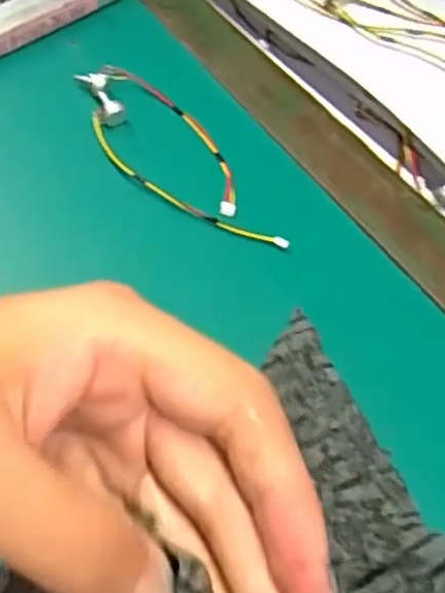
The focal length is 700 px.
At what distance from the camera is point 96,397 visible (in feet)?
0.593

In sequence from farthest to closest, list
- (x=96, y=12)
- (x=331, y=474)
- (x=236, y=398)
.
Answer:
(x=96, y=12), (x=331, y=474), (x=236, y=398)

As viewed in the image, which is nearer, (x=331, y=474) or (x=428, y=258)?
(x=331, y=474)

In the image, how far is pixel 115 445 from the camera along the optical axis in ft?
0.633

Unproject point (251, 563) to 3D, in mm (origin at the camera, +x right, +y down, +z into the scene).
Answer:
(6, 59, 176)

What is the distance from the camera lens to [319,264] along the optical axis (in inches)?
15.87

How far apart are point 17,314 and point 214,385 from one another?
0.053m

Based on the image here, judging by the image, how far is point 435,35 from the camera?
0.475 m

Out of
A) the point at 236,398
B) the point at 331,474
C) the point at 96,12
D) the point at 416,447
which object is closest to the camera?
the point at 236,398

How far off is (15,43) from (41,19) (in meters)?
0.027

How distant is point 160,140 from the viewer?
1.466 ft

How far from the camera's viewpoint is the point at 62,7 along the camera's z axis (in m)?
0.488

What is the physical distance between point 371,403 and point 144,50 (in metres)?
0.293

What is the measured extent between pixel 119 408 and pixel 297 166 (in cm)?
28.6

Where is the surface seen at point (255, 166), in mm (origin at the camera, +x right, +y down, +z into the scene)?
(20, -83, 437)

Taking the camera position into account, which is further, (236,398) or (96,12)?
(96,12)

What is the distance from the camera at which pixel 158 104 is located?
46.0cm

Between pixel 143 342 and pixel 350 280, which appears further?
pixel 350 280

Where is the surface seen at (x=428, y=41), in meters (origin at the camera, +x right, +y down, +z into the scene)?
(0.144, -0.176, 0.470)

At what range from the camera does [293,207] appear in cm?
41.6

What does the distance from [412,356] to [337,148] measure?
0.144 m

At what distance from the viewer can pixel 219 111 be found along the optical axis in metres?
0.465

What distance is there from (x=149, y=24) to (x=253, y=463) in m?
0.430
